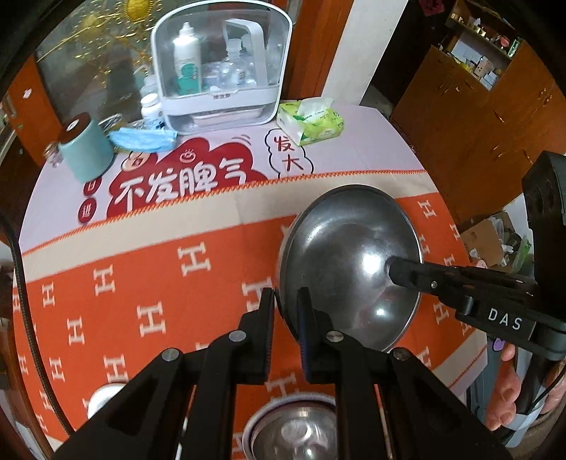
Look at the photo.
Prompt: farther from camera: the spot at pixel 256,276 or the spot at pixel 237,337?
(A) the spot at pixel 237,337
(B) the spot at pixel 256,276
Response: (B)

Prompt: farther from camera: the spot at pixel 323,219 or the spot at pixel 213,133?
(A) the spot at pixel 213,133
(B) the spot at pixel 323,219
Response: (A)

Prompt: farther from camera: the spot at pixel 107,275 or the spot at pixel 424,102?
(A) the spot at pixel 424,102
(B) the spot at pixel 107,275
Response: (A)

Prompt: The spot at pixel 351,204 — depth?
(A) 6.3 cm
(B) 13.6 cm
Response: (B)

